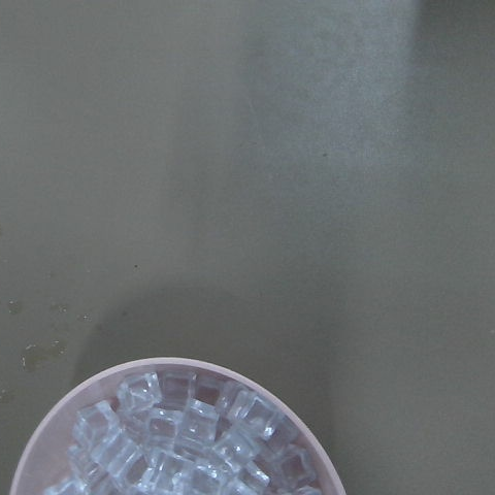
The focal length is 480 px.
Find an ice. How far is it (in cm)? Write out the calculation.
Position in the image: (138, 392)
Opposite edges: (117, 397), (159, 387)
Size in the image = √((159 - 117)² + (397 - 387)²) = 43 px
Real size ≈ 2.8 cm
Distance from the camera = focal length × real size / size in the image = 480 × 2.8 / 43 = 31.3 cm
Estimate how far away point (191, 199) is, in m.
0.387
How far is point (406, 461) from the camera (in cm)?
32.9
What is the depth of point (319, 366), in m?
0.349
